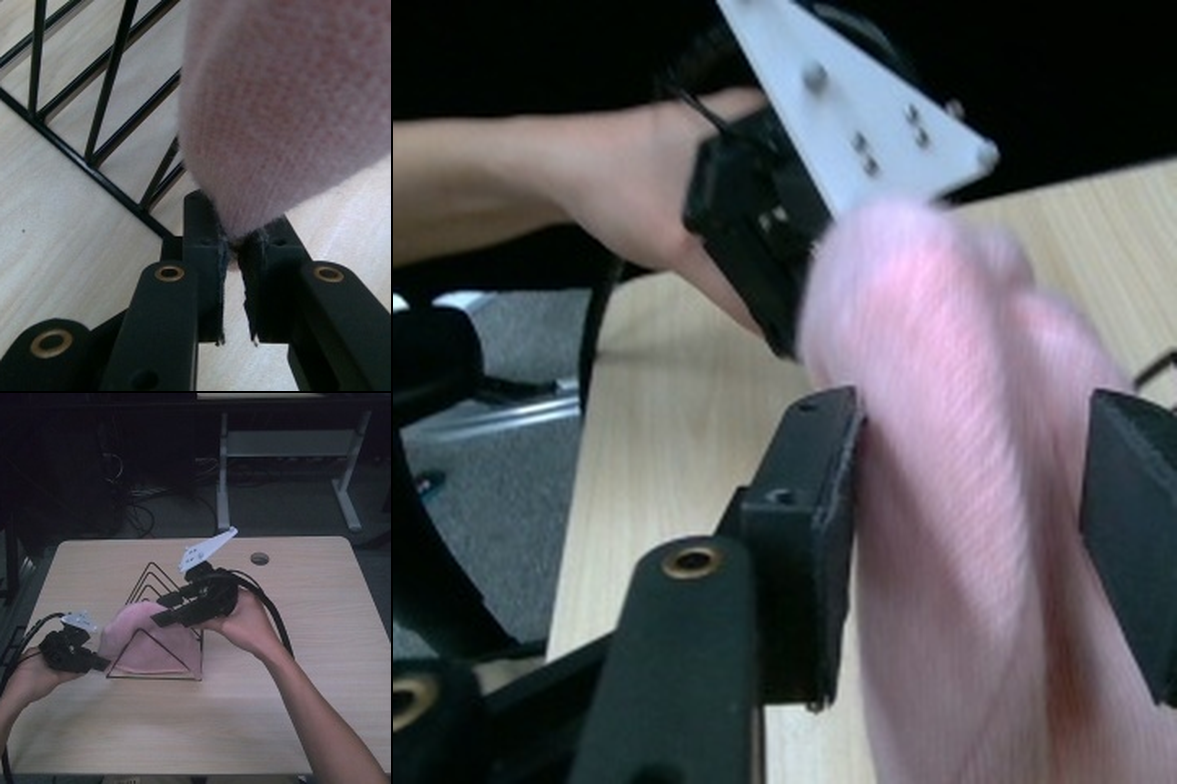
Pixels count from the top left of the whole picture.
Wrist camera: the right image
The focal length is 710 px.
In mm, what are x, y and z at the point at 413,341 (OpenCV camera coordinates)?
(-209, -29, 444)

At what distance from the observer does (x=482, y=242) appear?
0.342 meters

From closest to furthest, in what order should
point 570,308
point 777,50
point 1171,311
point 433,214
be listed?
point 777,50 < point 433,214 < point 1171,311 < point 570,308

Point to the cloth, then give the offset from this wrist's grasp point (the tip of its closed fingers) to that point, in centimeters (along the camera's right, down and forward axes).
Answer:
(962, 541), offset (-0.4, 1.3, -2.0)

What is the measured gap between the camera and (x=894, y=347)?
11.8cm

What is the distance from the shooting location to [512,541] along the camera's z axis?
1.233m

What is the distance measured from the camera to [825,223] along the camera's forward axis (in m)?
0.222

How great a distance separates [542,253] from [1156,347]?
113.9 cm

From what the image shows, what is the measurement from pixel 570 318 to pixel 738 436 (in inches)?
49.65

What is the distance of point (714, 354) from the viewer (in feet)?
1.388

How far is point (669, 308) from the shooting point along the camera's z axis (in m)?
0.460

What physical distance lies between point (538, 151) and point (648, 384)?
160mm

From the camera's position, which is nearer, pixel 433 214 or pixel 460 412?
pixel 433 214

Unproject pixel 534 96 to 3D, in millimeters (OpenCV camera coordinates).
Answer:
(-321, -388, 992)

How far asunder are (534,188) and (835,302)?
0.202m

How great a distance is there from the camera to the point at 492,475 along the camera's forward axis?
1.339 metres

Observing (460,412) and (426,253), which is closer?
(426,253)

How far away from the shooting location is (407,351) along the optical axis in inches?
17.26
